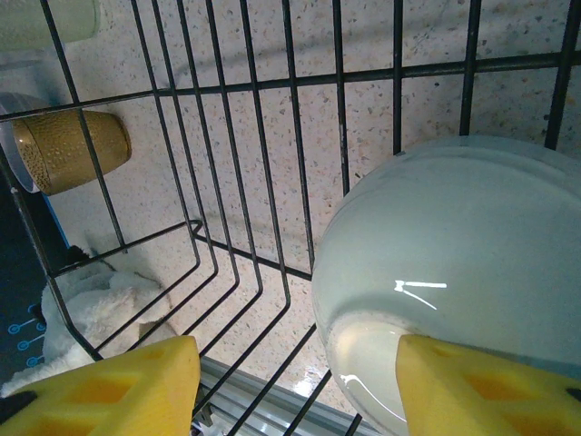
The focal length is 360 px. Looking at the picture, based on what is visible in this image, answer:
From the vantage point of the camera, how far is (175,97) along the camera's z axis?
0.23m

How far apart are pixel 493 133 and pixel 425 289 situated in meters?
0.09

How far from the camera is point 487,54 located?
132 mm

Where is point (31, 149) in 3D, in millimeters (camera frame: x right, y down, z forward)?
(-244, -68, 329)

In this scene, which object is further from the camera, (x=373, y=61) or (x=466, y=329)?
(x=373, y=61)

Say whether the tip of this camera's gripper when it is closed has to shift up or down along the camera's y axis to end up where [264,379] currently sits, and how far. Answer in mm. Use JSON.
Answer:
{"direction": "down", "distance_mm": 118}

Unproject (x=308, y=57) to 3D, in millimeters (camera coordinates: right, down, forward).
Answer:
(8, -84, 182)

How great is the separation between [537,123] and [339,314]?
10.3 centimetres

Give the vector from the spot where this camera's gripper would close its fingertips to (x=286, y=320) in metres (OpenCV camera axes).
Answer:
(-0.006, 0.044, 0.189)

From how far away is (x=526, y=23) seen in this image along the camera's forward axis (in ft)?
0.40

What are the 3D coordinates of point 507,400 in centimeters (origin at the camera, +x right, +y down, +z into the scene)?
(3.8, 3.1, 6.2)

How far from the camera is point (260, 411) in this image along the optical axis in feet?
1.22

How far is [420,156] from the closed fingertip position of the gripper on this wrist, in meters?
0.06

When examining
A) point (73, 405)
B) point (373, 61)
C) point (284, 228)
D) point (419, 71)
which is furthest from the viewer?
point (284, 228)

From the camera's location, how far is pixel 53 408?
5.9 centimetres

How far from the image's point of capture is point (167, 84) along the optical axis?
272 millimetres

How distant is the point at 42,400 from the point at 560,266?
0.10 metres

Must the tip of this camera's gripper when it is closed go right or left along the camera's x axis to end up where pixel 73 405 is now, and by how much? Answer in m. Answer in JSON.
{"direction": "left", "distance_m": 0.039}

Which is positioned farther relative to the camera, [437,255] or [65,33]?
[65,33]

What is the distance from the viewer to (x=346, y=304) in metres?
0.10

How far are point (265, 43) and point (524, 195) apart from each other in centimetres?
16.6

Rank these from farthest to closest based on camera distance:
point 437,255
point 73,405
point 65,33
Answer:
point 65,33
point 437,255
point 73,405

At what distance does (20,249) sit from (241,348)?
1.881 ft

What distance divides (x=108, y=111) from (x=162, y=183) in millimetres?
99

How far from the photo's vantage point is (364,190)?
0.10 m

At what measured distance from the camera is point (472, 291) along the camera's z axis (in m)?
0.08

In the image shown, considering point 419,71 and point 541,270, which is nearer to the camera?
point 541,270
